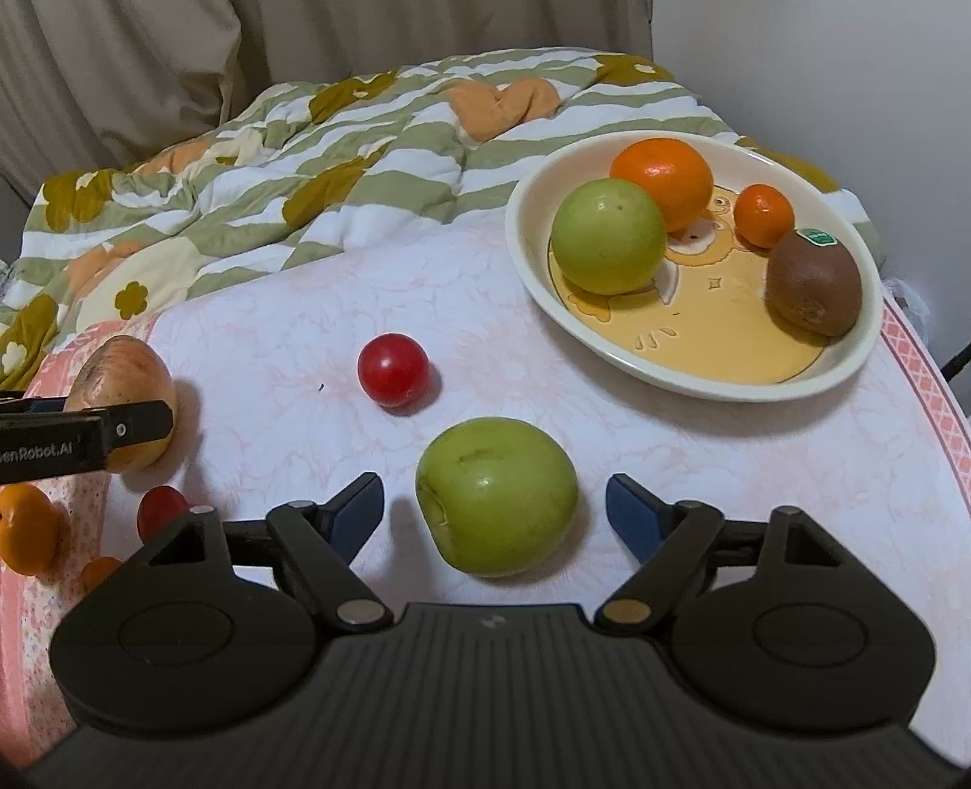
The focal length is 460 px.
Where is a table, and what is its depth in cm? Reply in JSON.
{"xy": [698, 462], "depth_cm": 16.5}
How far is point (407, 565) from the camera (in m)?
0.158
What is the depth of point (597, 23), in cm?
103.1
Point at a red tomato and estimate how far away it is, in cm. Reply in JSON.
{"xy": [393, 369], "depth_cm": 18.4}
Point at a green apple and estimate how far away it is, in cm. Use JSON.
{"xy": [607, 236], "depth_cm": 18.0}
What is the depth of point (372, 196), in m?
0.532
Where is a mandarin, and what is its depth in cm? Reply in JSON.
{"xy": [763, 213], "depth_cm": 20.2}
